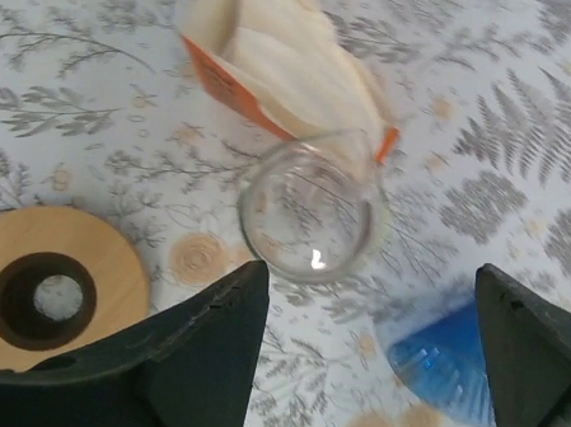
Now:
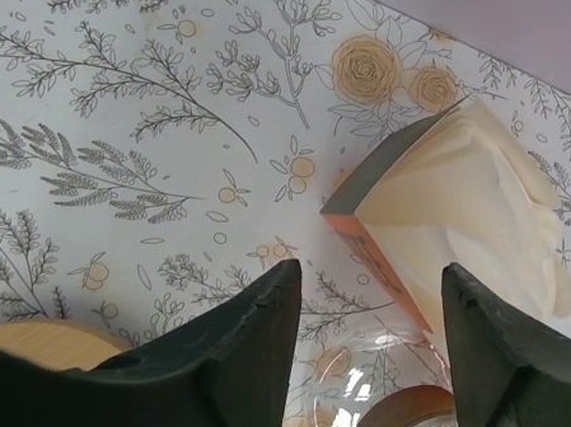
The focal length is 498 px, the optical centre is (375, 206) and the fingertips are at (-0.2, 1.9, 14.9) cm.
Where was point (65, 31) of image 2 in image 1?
out of view
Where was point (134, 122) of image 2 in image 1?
[56, 67]
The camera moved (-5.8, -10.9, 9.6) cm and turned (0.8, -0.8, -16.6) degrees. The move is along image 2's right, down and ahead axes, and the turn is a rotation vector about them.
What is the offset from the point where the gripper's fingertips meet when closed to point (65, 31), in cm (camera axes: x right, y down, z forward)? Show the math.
Same point in image 1: out of view, so can't triangulate
Depth: about 24.6 cm
Right of the camera: about -15.6 cm
Down from the camera: about -8.8 cm
From the fingertips = (right, down, depth) - fingertips = (-15.6, -8.8, 24.6) - (-0.2, 1.9, 14.9) = (-15.4, -10.7, 9.7) cm
Would closing now pinch that exact spot? no
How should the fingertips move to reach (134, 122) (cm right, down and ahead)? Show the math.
Same point in image 1: (56, 67)
Lens distortion: small
Without the rotation = (56, 67) rotated by (-0.8, 0.8, 16.6) degrees = (118, -8)
Shift in y = -8 - 122 = -130 px
Pixels from centre = -8 - 206 = -214 px
Depth = (focal length * move down - pixels from centre * move ahead) / shift = (498 * (-10.9) - (-214) * 9.6) / (-130) = (-5428.2 - (-2054.4)) / (-130) = -3373.8 / (-130) = 26.0 cm
Right of the camera = (x - centre x) * depth / focal length = (134 - 375) * 26.0 / 498 = -12.6 cm
Down from the camera = (y - centre y) * depth / focal length = (122 - 206) * 26.0 / 498 = -4.4 cm
From the fingertips = (right, down, depth) - fingertips = (-12.6, -4.4, 26.0) - (-0.2, 1.9, 14.9) = (-12.4, -6.3, 11.1) cm
Would closing now pinch that exact spot? no
